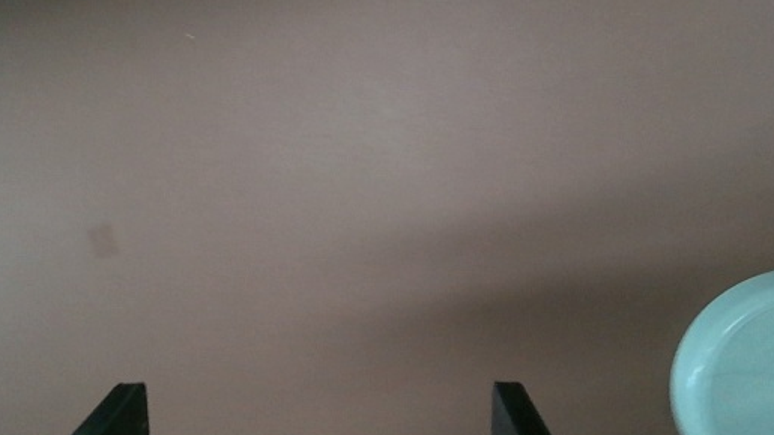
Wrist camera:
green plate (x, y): (x=764, y=395)
